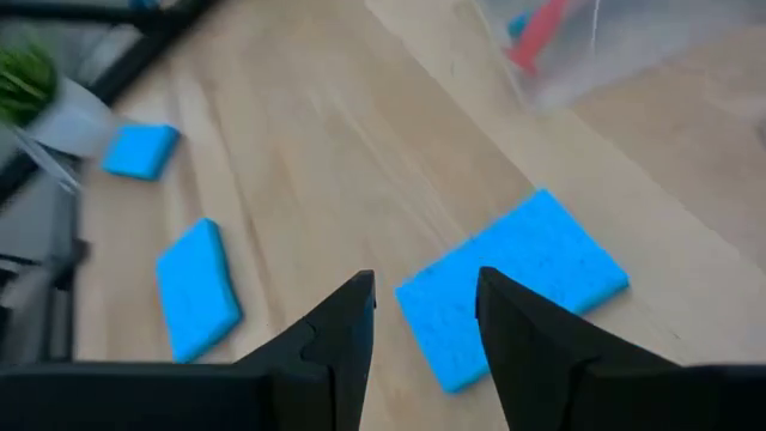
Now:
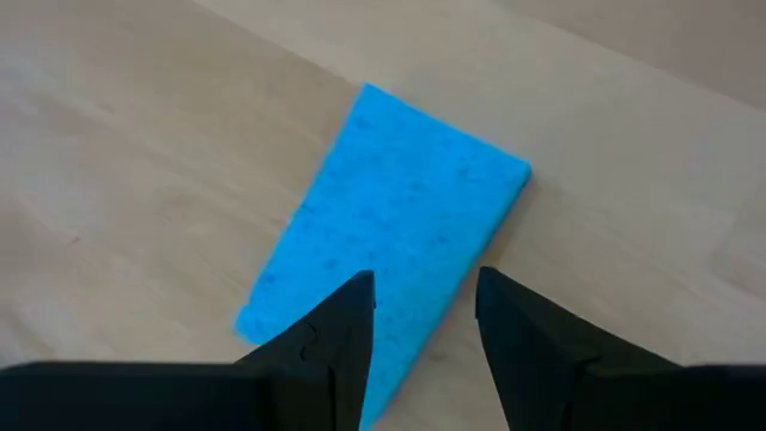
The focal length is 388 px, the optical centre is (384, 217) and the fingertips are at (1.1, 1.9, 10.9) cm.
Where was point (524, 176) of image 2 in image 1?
[622, 283]
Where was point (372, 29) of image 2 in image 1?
[561, 159]
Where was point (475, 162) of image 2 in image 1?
[589, 258]
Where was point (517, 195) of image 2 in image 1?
[611, 292]
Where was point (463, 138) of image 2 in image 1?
[588, 240]
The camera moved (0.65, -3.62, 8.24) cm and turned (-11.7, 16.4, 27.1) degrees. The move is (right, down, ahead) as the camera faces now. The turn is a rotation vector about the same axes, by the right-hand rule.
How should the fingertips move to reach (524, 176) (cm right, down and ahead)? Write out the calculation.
Same point in image 1: (622, 283)
Lens distortion: small
Corrected for the turn = (622, 283) rotated by (11.7, -16.4, -27.1) degrees = (480, 124)
Shift in y = 124 - 176 = -52 px
Pixels from centre = 124 - 217 = -93 px
Depth = (focal length · move down - pixels from centre · move ahead) / shift = (388 · (-3.62) - (-93) · 8.24) / (-52) = (-1404.56 - (-766.32)) / (-52) = -638.24 / (-52) = 12.3 cm
Right of the camera = (x - centre x) · depth / focal length = (524 - 384) · 12.3 / 388 = 4.4 cm
Down from the camera = (y - centre y) · depth / focal length = (176 - 217) · 12.3 / 388 = -1.3 cm
From the fingertips = (right, down, depth) - fingertips = (4.4, -1.3, 12.3) - (1.1, 1.9, 10.9) = (3.3, -3.2, 1.4) cm
If I closed now, would that point be between the fingertips? no
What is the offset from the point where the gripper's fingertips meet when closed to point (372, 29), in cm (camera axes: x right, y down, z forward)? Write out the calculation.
Same point in image 1: (561, 159)
Lens distortion: small, but there's too little parallax to triangulate reliably
Depth by eye ≈ 14.8 cm
Right of the camera = (x - centre x) · depth / focal length = (372 - 384) · 14.8 / 388 = -0.5 cm
Down from the camera = (y - centre y) · depth / focal length = (29 - 217) · 14.8 / 388 = -7.2 cm
From the fingertips = (right, down, depth) - fingertips = (-0.5, -7.2, 14.8) - (1.1, 1.9, 10.9) = (-1.6, -9.1, 3.9) cm
If I closed now, would that point be between the fingertips? no
